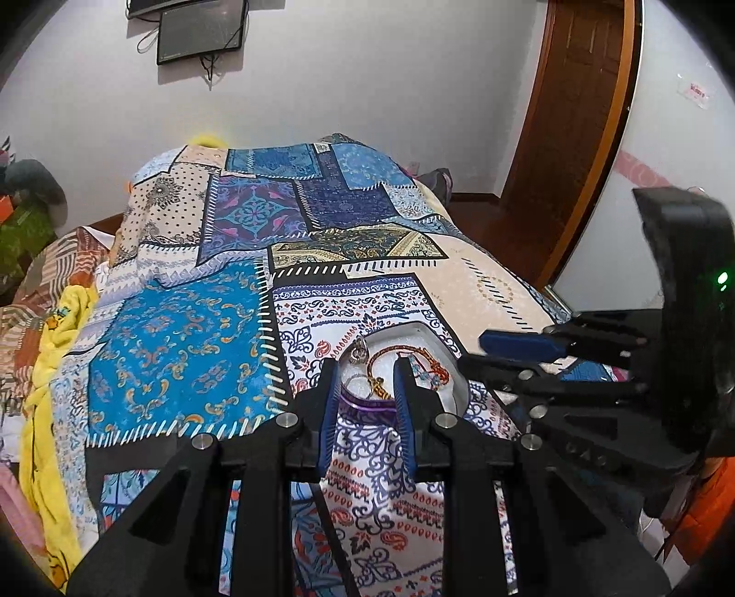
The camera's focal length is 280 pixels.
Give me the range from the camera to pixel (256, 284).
314 mm
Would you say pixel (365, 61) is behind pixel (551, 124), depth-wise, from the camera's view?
No
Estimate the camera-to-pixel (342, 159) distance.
710 mm
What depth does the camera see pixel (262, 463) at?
60 mm
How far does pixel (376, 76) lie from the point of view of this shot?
1170 mm
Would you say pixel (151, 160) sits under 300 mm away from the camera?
No
